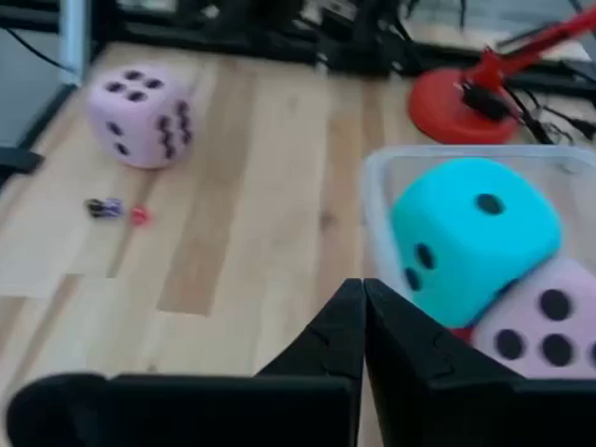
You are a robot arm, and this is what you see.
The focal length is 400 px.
Let me know the depth of the surface at (581,196). Measure in cm.
29.1 cm
Tell me the distance from the viewpoint to the surface at (144,392). Measure in cm.
3.6 cm
Checking: how far is the surface at (576,113) from my camera right now? Measure in cm.
55.6 cm
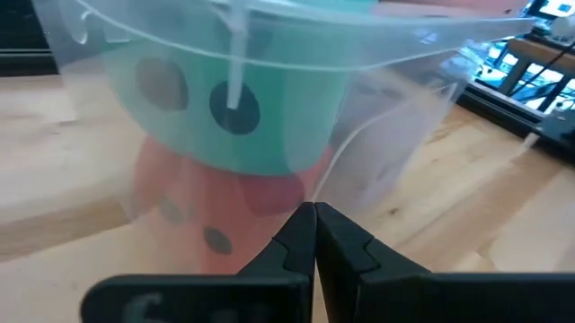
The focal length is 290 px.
Let me know the depth of the surface at (550,225). Measure in cm.
28.4 cm
Tell me the distance from the viewpoint to the surface at (535,155). Measure in cm.
41.3 cm
Checking: how far is the surface at (535,263) from my camera right now? Measure in cm.
23.6 cm
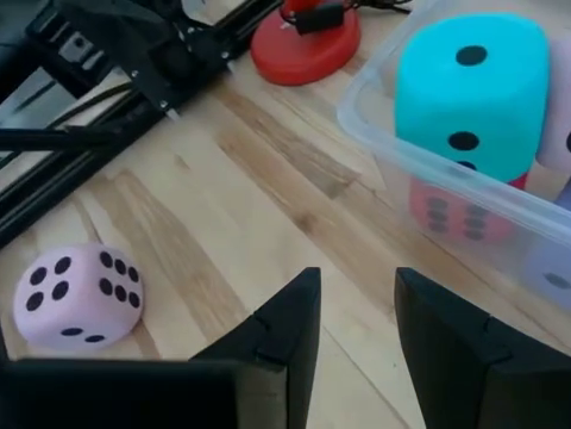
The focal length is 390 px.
Let me know the depth of the surface at (472,347). Measure in cm.
6.0 cm
Tell me the distance from the viewpoint to the surface at (184,22). Measure in cm.
52.9 cm
Checking: how far is the surface at (180,355) from my camera right now? Measure in cm.
36.8 cm
